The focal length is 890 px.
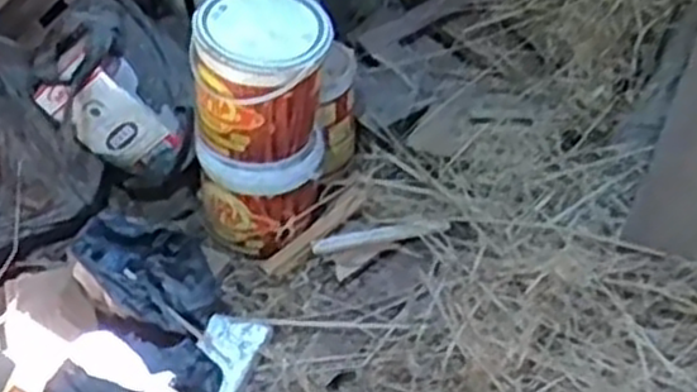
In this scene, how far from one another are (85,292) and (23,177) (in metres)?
0.268

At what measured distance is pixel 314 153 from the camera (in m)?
1.344

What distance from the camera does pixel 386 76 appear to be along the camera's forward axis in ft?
5.372

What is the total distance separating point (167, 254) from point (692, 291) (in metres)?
0.680

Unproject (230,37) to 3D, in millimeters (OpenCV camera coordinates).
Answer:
(-156, -208, 1174)

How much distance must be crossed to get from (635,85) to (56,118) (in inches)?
36.27

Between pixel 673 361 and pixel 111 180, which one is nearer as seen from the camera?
pixel 673 361

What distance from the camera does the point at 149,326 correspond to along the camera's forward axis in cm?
114.0

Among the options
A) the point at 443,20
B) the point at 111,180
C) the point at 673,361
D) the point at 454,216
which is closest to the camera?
the point at 673,361

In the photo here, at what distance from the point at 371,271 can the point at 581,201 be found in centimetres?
30.5

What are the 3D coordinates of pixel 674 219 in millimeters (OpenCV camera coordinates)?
(408, 33, 1231)

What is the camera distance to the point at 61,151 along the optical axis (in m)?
1.382

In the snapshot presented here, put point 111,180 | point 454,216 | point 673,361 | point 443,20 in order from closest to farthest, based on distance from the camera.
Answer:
point 673,361 → point 454,216 → point 111,180 → point 443,20

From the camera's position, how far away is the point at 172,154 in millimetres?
1436

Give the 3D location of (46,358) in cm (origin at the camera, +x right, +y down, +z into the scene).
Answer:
(-39.2, 21.2, 110.7)

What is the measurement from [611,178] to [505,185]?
0.141m

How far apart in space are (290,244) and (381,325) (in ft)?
0.699

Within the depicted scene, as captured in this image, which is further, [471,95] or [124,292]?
[471,95]

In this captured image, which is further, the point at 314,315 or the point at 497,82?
the point at 497,82

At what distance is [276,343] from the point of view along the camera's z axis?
120.8cm

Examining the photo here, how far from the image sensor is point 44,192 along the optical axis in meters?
1.353

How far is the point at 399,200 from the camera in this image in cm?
138.5

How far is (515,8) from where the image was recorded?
5.554 ft
